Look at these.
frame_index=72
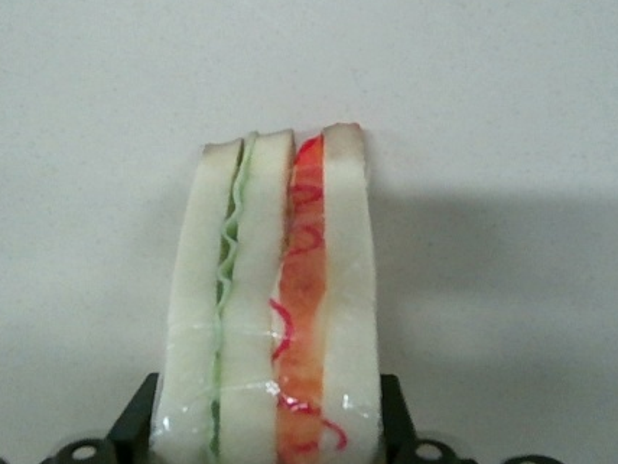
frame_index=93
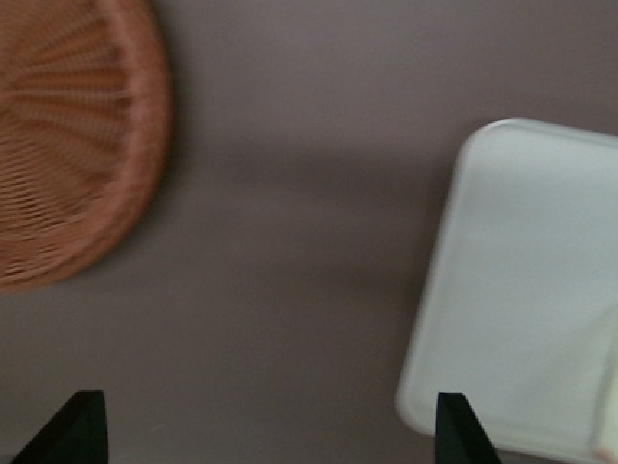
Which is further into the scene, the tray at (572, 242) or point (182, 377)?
point (182, 377)
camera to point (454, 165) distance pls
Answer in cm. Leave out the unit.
41.2
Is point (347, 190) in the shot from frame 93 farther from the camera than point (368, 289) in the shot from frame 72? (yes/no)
yes
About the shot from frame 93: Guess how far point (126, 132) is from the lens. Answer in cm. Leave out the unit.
40.9
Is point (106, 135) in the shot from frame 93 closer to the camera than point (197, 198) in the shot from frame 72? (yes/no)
no
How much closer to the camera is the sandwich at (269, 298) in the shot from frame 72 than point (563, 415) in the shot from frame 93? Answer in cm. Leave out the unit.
33.8
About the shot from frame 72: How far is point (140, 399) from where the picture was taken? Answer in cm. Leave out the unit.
14.0
